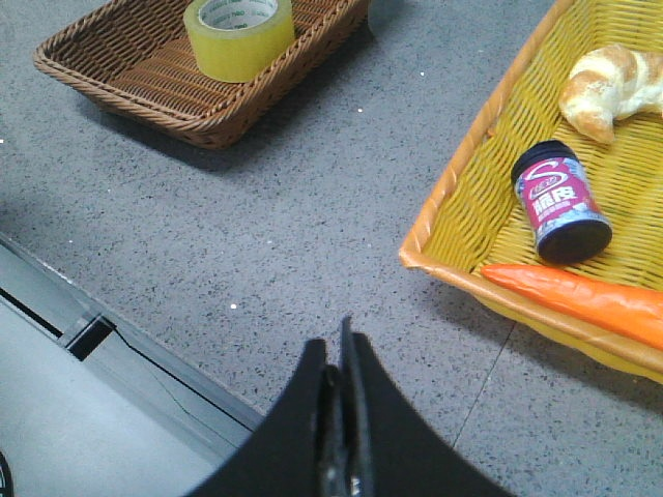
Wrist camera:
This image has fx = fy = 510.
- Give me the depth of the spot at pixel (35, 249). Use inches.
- 16.8 in
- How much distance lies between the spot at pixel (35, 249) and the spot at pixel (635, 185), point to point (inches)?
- 19.1 in
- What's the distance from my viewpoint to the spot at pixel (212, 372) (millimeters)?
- 343 mm
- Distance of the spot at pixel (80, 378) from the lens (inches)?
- 50.9 in
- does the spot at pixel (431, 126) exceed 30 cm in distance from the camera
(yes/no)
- Yes
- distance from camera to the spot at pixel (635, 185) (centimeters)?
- 40.1 cm
